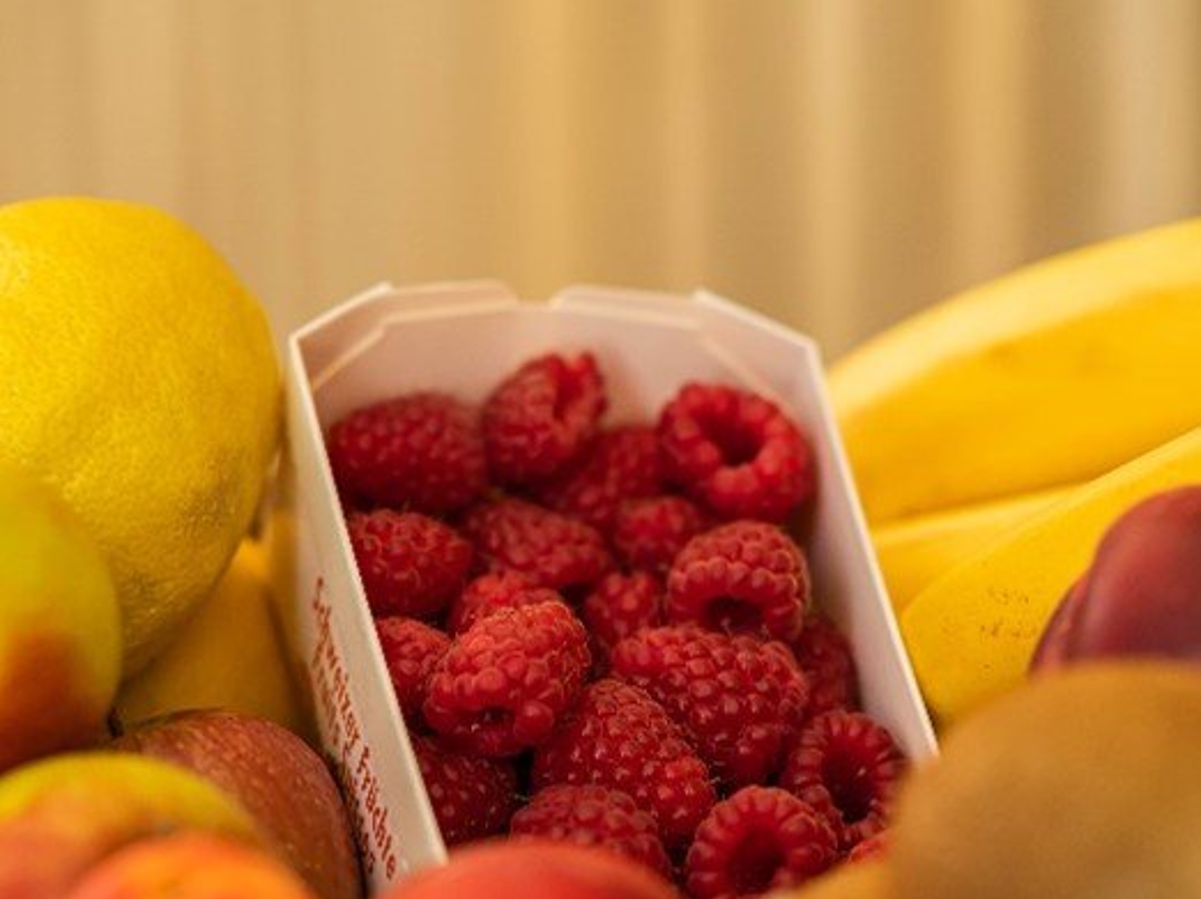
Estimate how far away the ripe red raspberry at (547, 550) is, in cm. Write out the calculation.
Edges: (466, 519), (608, 569)
Real size ~ 2.1 cm
Size in the image = sqrt((608 - 466)**2 + (569 - 519)**2) = 151 px
Focal length ~ 3800 px
Distance from the camera = focal length * real size / size in the image = 3800 * 2.1 / 151 = 52.8 cm
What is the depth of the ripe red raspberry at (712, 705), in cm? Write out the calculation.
Edges: (639, 630), (776, 772)
Real size ~ 2.6 cm
Size in the image = sqrt((776 - 639)**2 + (772 - 630)**2) = 197 px
Distance from the camera = focal length * real size / size in the image = 3800 * 2.6 / 197 = 50.2 cm
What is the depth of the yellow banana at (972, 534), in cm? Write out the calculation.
Edges: (895, 609), (1075, 486)
Real size ~ 3.3 cm
Size in the image = sqrt((1075 - 895)**2 + (609 - 486)**2) = 218 px
Distance from the camera = focal length * real size / size in the image = 3800 * 3.3 / 218 = 57.5 cm
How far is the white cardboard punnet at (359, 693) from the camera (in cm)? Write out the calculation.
Edges: (291, 619), (854, 486)
Real size ~ 8.4 cm
Size in the image = sqrt((854 - 291)**2 + (619 - 486)**2) = 578 px
Distance from the camera = focal length * real size / size in the image = 3800 * 8.4 / 578 = 55.2 cm
